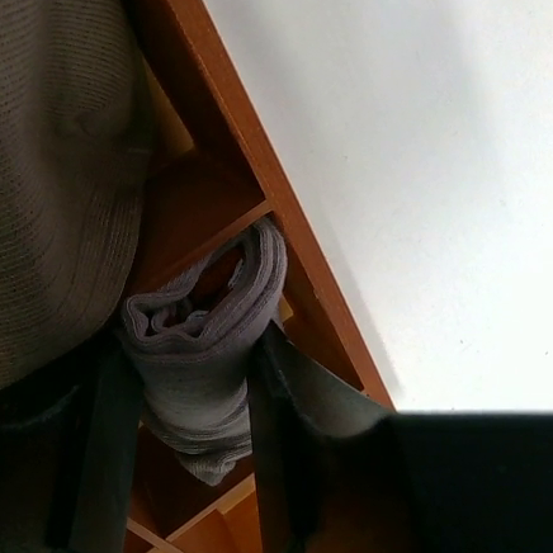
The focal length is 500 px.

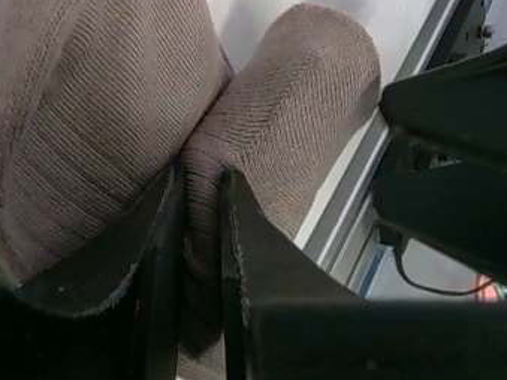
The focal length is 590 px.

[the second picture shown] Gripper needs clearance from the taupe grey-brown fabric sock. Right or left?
Right
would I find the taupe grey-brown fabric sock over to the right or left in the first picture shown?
Left
